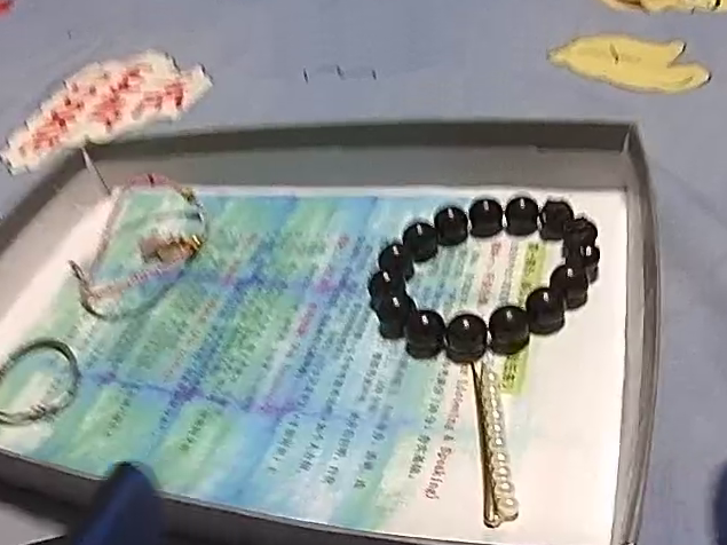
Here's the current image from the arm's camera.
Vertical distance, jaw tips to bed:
7 centimetres.
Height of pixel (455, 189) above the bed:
0 centimetres.
